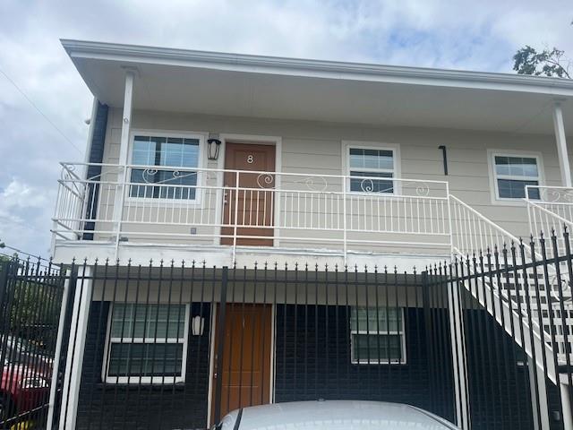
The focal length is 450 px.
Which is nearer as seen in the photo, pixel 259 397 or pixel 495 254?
pixel 495 254

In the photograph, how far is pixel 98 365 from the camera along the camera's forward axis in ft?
23.2

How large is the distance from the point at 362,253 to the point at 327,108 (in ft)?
9.95

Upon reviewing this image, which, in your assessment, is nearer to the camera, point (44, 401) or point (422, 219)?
point (44, 401)

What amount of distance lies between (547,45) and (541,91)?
1426cm

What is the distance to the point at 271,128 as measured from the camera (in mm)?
8344

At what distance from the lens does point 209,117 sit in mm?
8227

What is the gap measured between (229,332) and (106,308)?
2064 mm

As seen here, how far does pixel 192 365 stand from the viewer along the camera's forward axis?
7.15 metres

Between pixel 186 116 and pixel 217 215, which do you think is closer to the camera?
pixel 217 215

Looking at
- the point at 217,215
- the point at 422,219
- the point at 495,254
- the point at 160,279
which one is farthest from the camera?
the point at 422,219

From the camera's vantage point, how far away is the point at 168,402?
7035 mm

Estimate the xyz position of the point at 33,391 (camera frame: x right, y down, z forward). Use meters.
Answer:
(-3.01, 2.09, 5.30)

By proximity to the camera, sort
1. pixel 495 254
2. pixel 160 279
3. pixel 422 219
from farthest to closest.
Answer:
pixel 422 219
pixel 160 279
pixel 495 254

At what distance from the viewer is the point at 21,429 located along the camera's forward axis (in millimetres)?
5352

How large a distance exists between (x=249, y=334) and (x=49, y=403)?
306 centimetres

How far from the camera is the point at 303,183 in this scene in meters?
8.14

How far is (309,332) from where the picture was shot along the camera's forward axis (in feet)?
24.6

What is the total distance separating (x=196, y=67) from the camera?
6742 mm

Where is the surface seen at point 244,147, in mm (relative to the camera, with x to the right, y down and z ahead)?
(-776, -1259, 8297)

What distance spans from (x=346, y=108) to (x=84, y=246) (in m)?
4.88

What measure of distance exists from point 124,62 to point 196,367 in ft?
15.9

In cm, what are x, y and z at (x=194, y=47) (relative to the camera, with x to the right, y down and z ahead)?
(-138, -250, 668)
